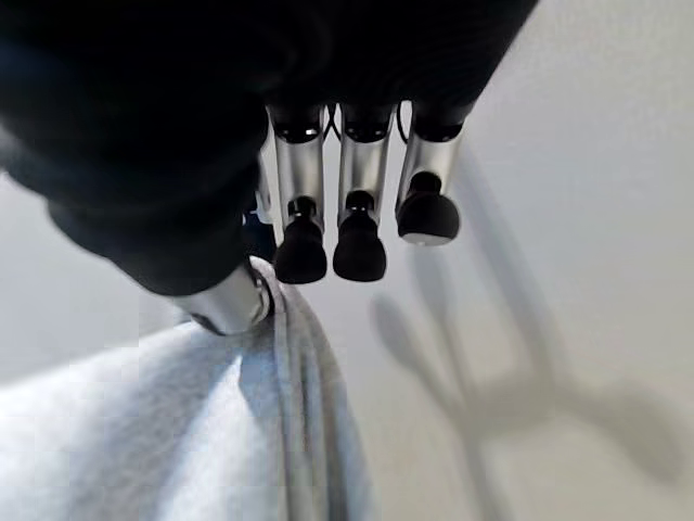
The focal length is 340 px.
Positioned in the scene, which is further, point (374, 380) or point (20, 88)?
point (374, 380)

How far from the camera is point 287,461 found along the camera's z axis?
0.409 feet

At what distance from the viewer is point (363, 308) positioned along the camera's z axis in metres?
0.352

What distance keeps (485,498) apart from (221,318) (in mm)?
284

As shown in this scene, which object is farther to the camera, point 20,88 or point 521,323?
point 521,323

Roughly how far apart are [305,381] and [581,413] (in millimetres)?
264

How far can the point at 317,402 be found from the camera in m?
0.137

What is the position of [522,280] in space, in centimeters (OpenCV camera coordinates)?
(17.6, 0.3, 31.6)

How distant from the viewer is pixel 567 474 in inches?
10.67

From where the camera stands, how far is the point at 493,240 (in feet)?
1.089

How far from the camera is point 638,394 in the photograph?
271mm

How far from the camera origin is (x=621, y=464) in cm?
26.3

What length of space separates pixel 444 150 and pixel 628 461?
0.996ft

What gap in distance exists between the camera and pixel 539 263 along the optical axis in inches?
12.42

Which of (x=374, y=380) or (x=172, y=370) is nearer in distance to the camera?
(x=172, y=370)

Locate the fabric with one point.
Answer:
[164, 435]

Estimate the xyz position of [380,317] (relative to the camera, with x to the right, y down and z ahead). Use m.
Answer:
(0.050, 0.041, 0.345)

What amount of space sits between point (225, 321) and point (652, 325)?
34.0 cm
